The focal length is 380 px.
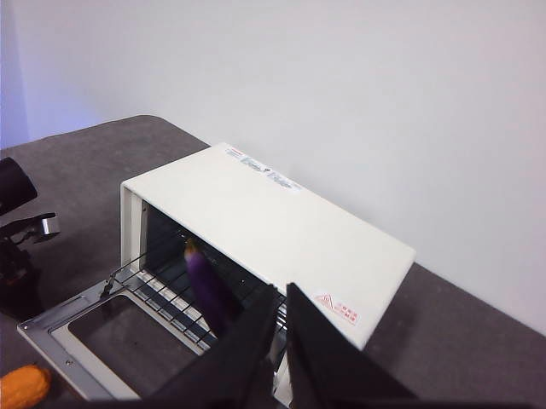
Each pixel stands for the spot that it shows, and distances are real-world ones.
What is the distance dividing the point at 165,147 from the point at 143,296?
19.63 inches

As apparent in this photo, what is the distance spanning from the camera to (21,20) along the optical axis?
1.250 m

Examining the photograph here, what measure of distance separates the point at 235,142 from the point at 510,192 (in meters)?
0.622

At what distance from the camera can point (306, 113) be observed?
845 millimetres

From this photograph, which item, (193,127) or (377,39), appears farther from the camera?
(193,127)

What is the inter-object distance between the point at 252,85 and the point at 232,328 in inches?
33.81

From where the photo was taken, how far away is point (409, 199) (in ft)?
2.617

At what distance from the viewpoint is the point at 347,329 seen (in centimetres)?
39.7

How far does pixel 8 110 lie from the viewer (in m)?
1.277

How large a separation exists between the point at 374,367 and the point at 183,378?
0.036 m

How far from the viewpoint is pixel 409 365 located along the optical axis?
2.057 feet

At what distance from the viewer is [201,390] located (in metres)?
0.067

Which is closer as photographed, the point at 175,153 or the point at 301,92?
the point at 301,92

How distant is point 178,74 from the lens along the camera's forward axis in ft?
3.268

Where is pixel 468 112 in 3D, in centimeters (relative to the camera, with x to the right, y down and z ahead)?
(32.9, -15.8, 67.4)

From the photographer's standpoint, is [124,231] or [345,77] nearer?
[124,231]

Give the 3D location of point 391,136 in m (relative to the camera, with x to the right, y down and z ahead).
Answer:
(0.221, -0.132, 0.765)
